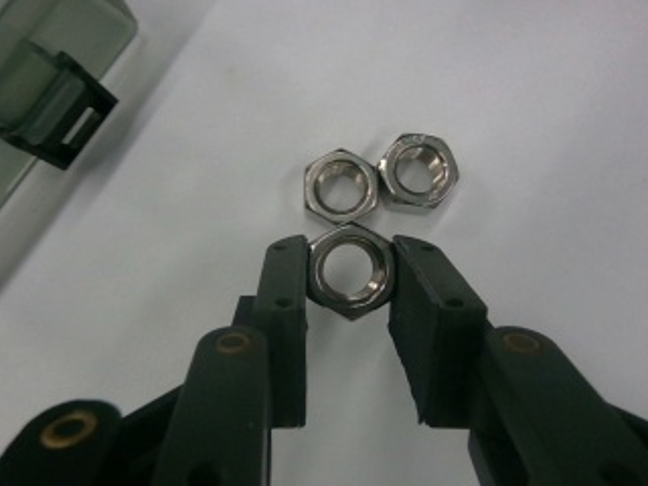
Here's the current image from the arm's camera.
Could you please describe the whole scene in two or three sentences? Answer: A dark gripper reaches in from the bottom of the photo, with its two fingers on either side of a metal hex nut. Two more metal nuts sit just beyond it on a white surface. Part of a translucent, greenish case with a black latch is visible in the upper left corner.
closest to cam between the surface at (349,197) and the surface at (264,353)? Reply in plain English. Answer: The surface at (264,353), it seems.
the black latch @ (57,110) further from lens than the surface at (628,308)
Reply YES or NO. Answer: NO
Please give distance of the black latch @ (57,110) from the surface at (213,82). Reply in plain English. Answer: My estimate is 46 millimeters.
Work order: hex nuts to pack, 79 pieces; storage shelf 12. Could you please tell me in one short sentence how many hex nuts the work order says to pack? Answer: The work order says to pack 79 pieces.
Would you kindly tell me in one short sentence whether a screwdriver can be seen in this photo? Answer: No, there is no screwdriver in view.
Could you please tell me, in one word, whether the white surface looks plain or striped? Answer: Plain
